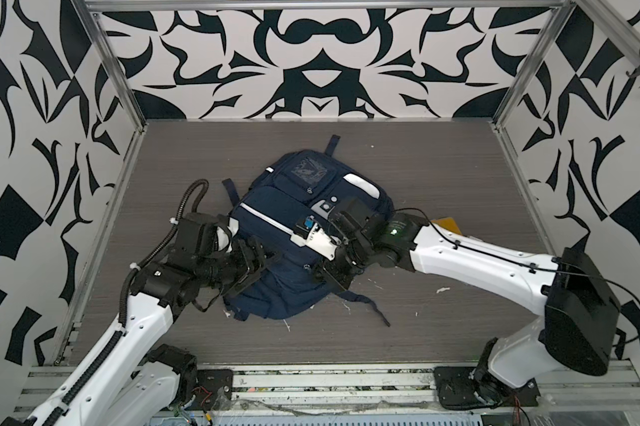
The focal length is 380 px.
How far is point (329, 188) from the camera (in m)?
0.996
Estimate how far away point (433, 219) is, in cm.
99.4
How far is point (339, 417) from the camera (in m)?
0.726
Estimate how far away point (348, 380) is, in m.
0.772
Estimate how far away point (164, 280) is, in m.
0.561
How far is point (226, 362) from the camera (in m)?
0.796
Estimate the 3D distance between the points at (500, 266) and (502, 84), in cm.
87.9
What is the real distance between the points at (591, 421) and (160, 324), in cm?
81.8
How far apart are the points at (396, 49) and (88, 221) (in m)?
0.975
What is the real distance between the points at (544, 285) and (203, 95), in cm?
103.2
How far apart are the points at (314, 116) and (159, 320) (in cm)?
87.1
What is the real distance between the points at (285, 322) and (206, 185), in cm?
38.0
